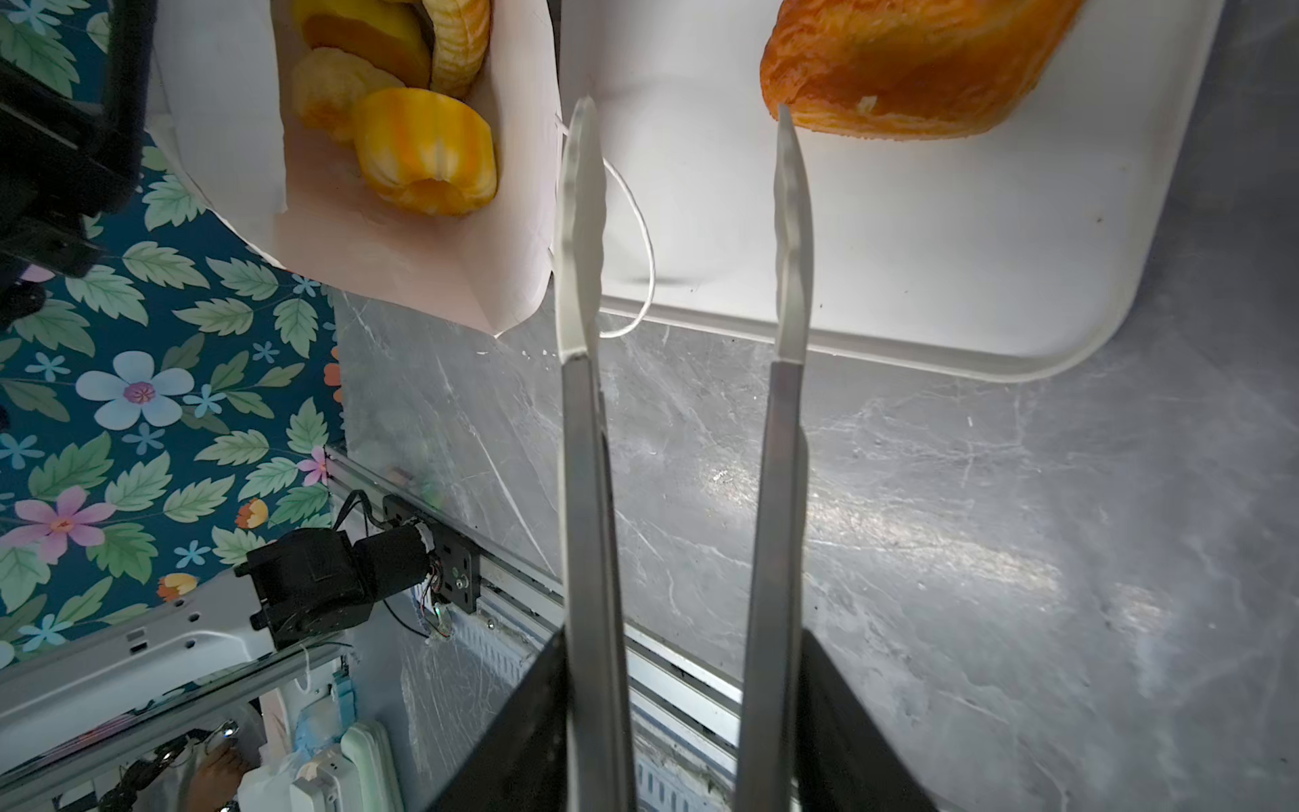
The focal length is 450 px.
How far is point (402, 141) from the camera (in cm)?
29.4
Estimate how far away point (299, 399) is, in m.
0.665
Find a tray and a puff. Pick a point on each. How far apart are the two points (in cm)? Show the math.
Tray: at (949, 245), depth: about 19.5 cm
Puff: at (914, 63), depth: about 17.2 cm
Gap in the image plane: about 6.4 cm
Depth gap = 19.5 - 17.2 = 2.3 cm
Straight-line distance = sqrt(gap in the image plane^2 + depth gap^2) = sqrt(6.4^2 + 2.3^2) = 6.8 cm
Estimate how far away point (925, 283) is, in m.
0.202
